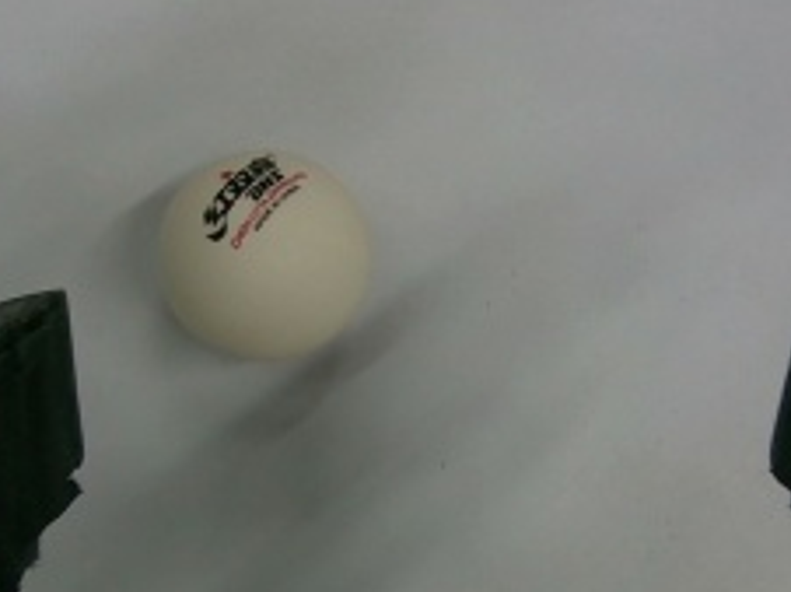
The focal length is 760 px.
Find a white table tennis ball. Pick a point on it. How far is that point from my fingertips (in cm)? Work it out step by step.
Where the fingertips would meet: at (421, 352), depth ≈ 11.4 cm
White table tennis ball: at (267, 253), depth ≈ 12.7 cm
Forward = object depth - fingertip depth = 12.7 - 11.4 = 1.3 cm
Right of the fingertips ≈ -2.4 cm
Down from the fingertips ≈ -1.5 cm
Total distance = √(forward² + right² + down²) = √(1.3² + (-2.4)² + (-1.5)²) = 3.1 cm
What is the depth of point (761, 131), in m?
0.186
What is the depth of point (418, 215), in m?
0.171
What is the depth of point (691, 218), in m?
0.179
